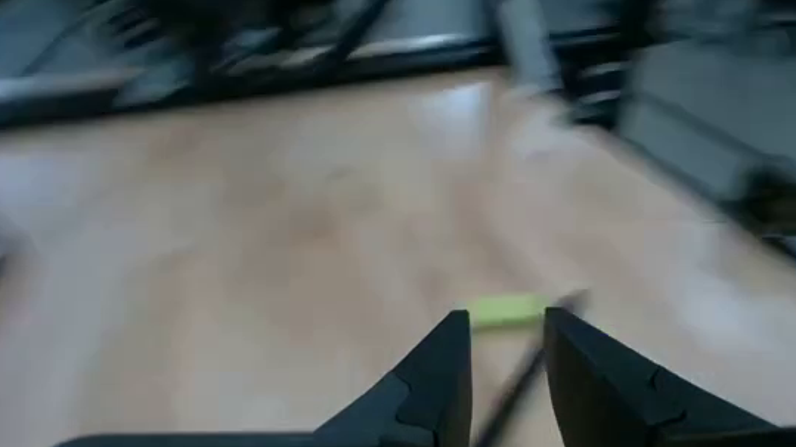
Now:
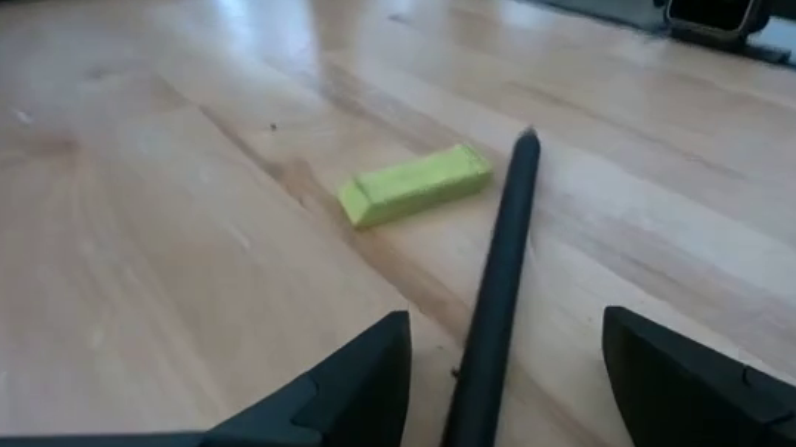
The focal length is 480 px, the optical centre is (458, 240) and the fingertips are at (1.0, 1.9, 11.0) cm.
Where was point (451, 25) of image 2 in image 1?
[572, 174]
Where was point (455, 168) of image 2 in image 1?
[518, 311]
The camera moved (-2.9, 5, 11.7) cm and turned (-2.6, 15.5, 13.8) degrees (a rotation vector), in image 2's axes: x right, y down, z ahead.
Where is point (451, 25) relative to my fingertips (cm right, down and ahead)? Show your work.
Match in image 1: (572, 174)
Lens distortion: small
Without the rotation = (572, 174) rotated by (2.6, -15.5, -13.8) degrees = (420, 144)
Parallax in y = 144 − 25 = 119 px
Pixels from centre = 144 − 240 = -96 px
Depth = (focal length × move down − pixels from centre × move ahead) ÷ parallax = (480 × 5 − (-96) × 11.7) ÷ 119 = (2400 − (-1123.2)) ÷ 119 = 3523.2 ÷ 119 = 29.6 cm
Right of the camera ≈ -0.5 cm
Down from the camera ≈ -13.4 cm
From the fingertips = (right, down, depth) − fingertips = (-0.5, -13.4, 29.6) − (1.0, 1.9, 11.0) = (-1.5, -15.3, 18.6) cm
Between the fingers? no
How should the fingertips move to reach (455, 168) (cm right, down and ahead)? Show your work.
Match in image 1: (518, 311)
Lens distortion: small
Without the rotation = (518, 311) rotated by (2.6, -15.5, -13.8) degrees = (401, 288)
Parallax in y = 288 − 168 = 120 px
Pixels from centre = 288 − 240 = 48 px
Depth = (focal length × move down − pixels from centre × move ahead) ÷ parallax = (480 × 5 − 48 × 11.7) ÷ 120 = (2400 − 561.6) ÷ 120 = 1838.4 ÷ 120 = 15.3 cm
Right of the camera = (x − centre x) × depth ÷ focal length = (455 − 458) × 15.3 ÷ 480 = -0.1 cm
Down from the camera = (y − centre y) × depth ÷ focal length = (168 − 240) × 15.3 ÷ 480 = -2.3 cm
From the fingertips = (right, down, depth) − fingertips = (-0.1, -2.3, 15.3) − (1.0, 1.9, 11.0) = (-1.1, -4.2, 4.3) cm
Between the fingers? no
